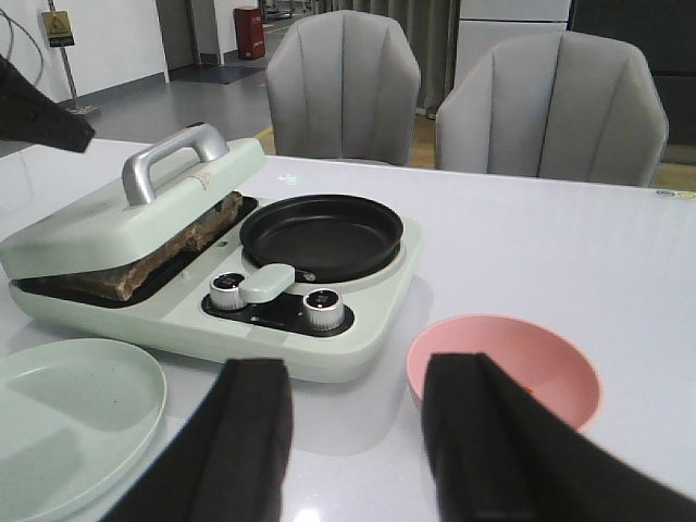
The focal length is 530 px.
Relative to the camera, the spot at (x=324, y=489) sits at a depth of 365 mm.
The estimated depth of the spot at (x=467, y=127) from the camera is 1244 mm.
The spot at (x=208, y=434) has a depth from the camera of 81 mm.
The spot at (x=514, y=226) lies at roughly 711 mm from the camera.
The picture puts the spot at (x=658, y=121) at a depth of 1067 mm.
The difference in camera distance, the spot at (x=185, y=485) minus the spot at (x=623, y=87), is -1063 mm.
